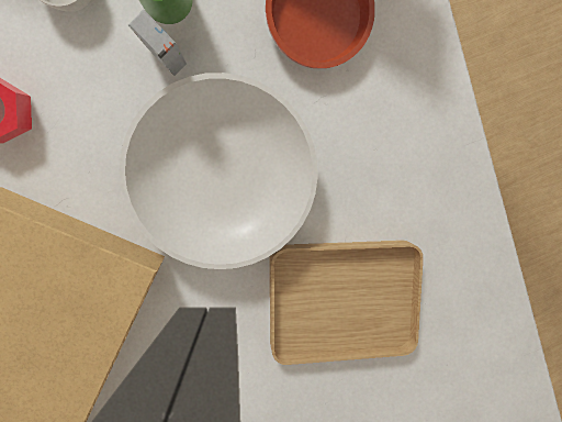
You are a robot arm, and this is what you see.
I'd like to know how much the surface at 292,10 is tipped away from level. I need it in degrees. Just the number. 0
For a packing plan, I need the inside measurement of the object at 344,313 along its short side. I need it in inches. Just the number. 3.0
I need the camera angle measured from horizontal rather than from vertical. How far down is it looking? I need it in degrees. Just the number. 77
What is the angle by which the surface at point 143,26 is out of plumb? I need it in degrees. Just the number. 90
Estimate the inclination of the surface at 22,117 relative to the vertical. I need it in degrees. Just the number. 1
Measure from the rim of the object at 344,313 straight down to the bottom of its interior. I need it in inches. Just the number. 0.4
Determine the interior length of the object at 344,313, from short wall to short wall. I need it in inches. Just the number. 3.9
